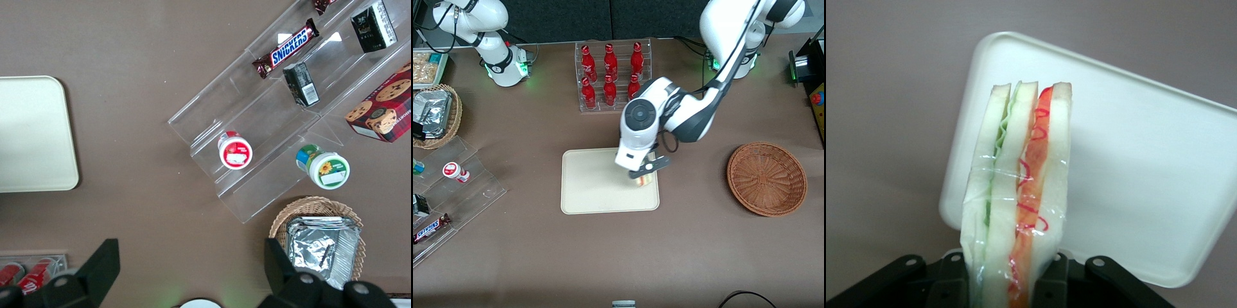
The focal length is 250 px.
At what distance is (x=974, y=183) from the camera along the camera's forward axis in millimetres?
116

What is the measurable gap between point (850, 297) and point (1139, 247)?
0.359 metres

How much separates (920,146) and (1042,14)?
22.5 cm

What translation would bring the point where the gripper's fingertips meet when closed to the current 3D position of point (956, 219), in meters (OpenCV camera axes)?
(-0.098, 0.035, 0.190)

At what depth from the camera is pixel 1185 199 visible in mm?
340

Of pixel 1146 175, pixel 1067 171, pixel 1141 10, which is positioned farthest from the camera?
pixel 1146 175

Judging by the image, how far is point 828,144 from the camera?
0.335 meters

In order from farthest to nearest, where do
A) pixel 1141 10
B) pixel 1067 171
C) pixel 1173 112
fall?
pixel 1173 112 > pixel 1141 10 > pixel 1067 171

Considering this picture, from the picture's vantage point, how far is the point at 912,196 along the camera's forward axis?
351 millimetres

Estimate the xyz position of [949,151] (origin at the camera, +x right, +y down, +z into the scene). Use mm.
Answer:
(-112, -8, 333)

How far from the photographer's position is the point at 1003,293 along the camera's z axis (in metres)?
0.097

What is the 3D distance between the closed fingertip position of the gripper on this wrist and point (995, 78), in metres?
0.209

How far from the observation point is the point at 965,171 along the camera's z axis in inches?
13.26

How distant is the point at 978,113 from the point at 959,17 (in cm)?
11.3

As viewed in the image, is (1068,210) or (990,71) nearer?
(990,71)

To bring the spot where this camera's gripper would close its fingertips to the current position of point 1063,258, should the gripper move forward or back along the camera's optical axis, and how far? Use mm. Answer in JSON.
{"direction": "back", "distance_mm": 49}

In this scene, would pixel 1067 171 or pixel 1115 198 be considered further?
pixel 1115 198

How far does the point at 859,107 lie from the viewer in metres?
0.321

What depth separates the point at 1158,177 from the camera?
33.3cm

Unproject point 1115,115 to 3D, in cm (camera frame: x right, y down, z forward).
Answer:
(10.4, -5.2, 31.4)

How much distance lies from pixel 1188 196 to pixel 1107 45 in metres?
0.229

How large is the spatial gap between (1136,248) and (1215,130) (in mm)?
192

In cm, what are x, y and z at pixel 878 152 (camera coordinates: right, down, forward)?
(-21.0, -0.7, 33.6)

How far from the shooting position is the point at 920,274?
110mm

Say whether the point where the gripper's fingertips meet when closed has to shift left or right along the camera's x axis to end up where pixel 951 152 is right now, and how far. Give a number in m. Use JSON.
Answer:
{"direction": "left", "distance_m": 0.097}

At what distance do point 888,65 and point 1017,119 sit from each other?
262 millimetres
